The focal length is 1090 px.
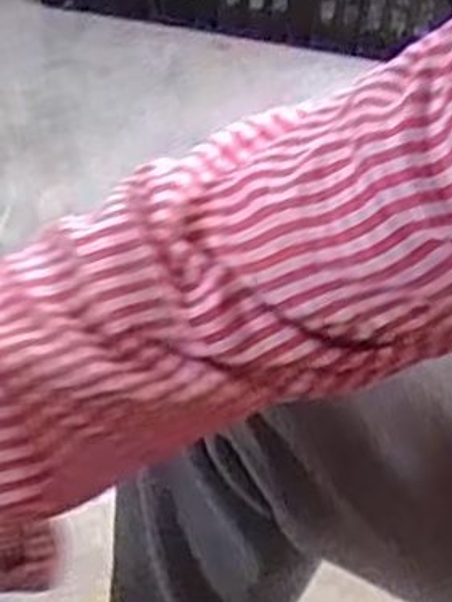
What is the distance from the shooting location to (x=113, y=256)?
13.12 inches

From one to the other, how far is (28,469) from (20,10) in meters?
0.908

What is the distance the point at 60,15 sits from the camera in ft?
3.733

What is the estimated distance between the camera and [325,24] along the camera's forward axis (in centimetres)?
114.6

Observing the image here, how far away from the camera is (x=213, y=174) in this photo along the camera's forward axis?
1.110ft

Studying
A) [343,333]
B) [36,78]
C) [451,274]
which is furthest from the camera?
[36,78]

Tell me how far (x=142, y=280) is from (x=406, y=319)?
0.269ft

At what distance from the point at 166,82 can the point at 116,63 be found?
2.25 inches

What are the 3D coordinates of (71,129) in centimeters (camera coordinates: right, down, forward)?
(-15.5, -17.3, 109.4)

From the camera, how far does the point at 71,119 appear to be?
1.100m

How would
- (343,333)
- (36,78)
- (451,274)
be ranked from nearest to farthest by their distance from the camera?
1. (451,274)
2. (343,333)
3. (36,78)

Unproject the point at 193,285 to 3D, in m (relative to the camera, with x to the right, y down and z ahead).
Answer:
(-0.009, -0.005, 0.323)

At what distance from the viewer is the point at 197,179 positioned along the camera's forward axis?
335mm

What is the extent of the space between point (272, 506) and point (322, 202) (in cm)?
21.1

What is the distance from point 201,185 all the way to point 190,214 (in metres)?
0.010

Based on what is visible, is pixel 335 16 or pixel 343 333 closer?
pixel 343 333

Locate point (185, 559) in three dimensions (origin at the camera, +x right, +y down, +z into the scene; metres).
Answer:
(-0.019, 0.122, 0.524)

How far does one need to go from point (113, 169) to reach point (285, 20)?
0.827 ft

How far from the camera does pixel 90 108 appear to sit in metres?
1.107

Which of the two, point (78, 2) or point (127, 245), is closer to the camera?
point (127, 245)

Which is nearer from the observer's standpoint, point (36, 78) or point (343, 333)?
point (343, 333)

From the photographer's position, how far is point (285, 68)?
115.0 cm

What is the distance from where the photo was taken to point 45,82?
3.643 feet
